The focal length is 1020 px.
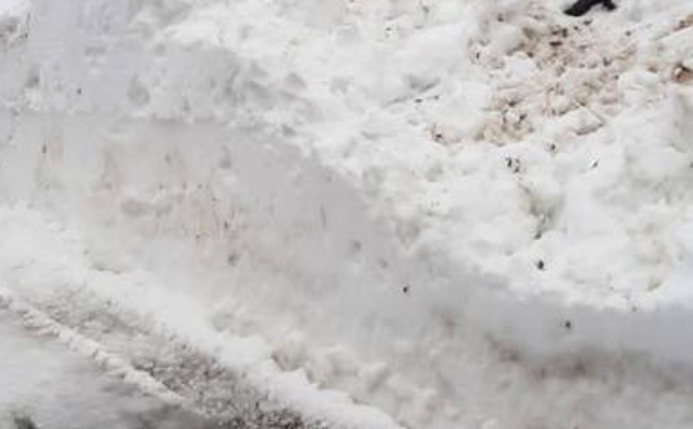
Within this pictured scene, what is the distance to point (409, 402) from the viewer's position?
4.93 metres

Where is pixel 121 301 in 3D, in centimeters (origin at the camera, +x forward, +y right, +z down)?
(687, -153, 60)

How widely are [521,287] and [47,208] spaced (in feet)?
19.0

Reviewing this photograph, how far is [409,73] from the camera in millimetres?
6684

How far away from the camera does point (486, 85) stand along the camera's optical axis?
6.42 m

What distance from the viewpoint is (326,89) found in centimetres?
650

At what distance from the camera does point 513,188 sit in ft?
17.3

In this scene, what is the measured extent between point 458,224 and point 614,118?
3.60 ft

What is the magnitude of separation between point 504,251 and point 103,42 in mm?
4954

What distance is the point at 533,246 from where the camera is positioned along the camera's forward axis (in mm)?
4843

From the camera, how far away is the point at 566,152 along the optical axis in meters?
5.40

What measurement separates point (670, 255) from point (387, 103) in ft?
8.32

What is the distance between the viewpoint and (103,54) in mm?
8547

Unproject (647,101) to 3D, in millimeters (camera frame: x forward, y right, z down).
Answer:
(5444, 1568, -592)

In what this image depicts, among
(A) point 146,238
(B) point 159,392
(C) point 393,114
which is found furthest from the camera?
(A) point 146,238

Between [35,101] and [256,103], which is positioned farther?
[35,101]

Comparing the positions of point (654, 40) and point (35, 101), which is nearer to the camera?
point (654, 40)

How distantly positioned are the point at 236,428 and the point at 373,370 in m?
0.75

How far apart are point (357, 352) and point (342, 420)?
50cm

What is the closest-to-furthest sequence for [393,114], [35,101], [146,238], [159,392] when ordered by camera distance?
[159,392]
[393,114]
[146,238]
[35,101]

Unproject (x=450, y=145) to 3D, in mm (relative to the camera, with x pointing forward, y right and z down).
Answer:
(5867, 594, -397)

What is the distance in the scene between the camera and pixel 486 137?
5.86m

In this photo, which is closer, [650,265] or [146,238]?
[650,265]
